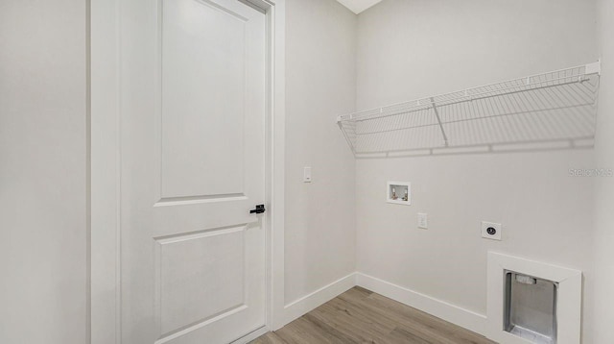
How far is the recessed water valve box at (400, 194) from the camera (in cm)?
213.9
